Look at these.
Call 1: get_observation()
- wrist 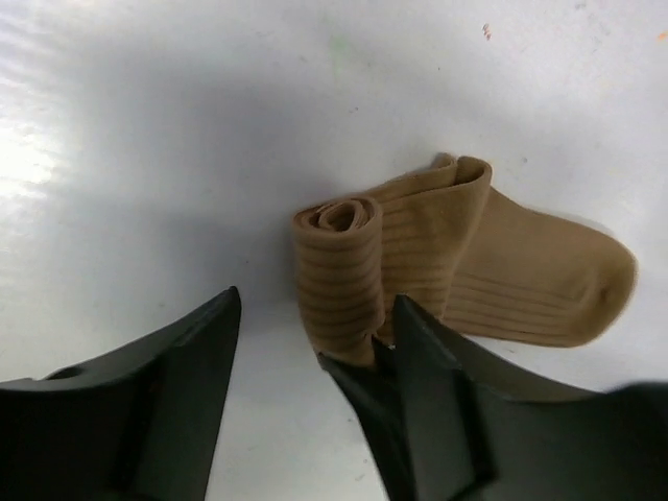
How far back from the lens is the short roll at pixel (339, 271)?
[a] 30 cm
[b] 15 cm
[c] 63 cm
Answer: b
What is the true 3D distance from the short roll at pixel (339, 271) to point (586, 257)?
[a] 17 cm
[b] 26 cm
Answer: a
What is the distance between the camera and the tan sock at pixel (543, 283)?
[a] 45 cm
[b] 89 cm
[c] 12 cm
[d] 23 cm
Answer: d
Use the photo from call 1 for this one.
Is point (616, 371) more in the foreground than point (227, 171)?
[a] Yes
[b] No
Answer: b
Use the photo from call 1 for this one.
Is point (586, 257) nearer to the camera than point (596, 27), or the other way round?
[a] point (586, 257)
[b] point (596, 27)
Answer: b
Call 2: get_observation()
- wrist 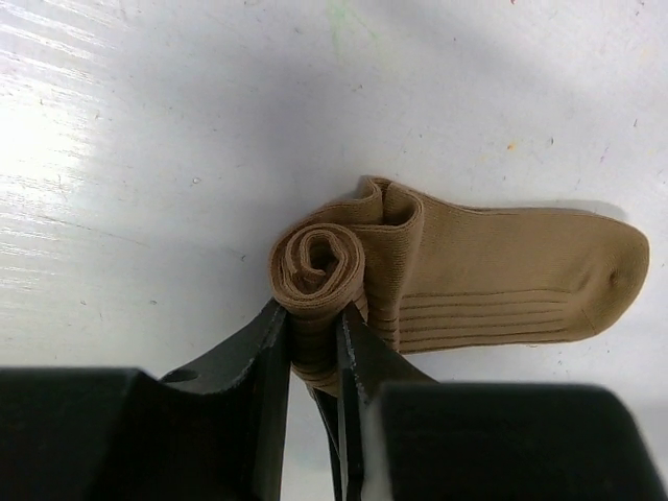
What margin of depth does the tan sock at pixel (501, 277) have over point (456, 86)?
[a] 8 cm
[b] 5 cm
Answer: b
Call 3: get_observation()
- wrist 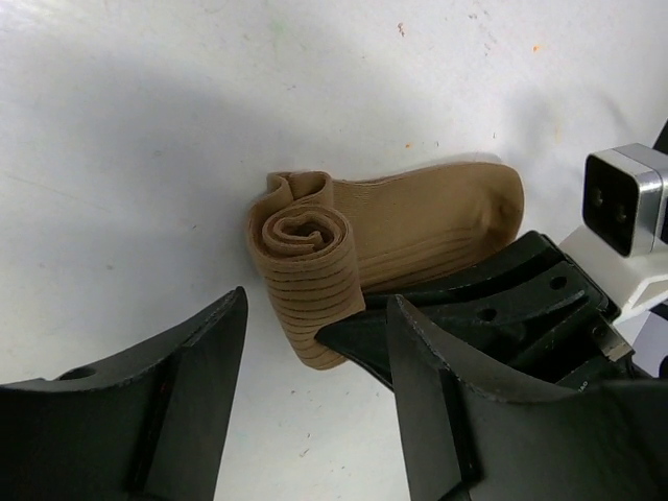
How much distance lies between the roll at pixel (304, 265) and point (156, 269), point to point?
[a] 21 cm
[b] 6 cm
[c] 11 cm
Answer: b
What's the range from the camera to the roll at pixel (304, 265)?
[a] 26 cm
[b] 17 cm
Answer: b
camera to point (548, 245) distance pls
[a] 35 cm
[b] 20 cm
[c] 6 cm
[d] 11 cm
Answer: b
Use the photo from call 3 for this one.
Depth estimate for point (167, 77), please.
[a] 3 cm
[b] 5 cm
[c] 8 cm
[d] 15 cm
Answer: d
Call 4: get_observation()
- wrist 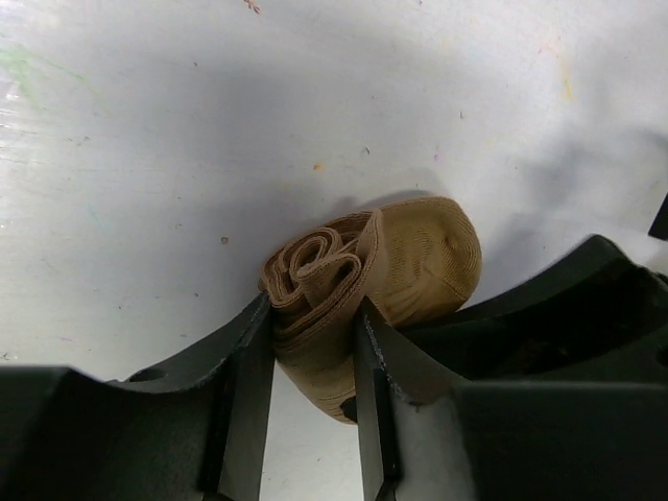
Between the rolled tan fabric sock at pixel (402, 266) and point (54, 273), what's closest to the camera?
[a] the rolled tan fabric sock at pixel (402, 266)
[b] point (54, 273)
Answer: b
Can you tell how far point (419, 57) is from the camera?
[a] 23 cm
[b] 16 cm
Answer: b
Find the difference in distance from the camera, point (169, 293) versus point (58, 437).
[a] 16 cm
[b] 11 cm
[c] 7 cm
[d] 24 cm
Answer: b
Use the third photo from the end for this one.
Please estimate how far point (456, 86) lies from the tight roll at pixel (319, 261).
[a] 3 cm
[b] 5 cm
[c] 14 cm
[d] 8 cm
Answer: d
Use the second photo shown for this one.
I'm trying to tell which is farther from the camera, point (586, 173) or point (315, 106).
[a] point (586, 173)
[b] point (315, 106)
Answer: a
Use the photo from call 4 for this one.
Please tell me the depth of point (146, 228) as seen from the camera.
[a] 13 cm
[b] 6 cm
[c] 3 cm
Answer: a
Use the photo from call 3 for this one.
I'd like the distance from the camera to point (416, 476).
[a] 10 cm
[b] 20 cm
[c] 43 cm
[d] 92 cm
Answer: a
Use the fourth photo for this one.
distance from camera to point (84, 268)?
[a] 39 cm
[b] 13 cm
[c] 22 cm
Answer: b
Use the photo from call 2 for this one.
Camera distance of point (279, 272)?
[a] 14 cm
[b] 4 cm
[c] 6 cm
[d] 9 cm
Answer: a
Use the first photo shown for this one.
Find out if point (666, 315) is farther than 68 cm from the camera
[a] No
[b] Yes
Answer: a
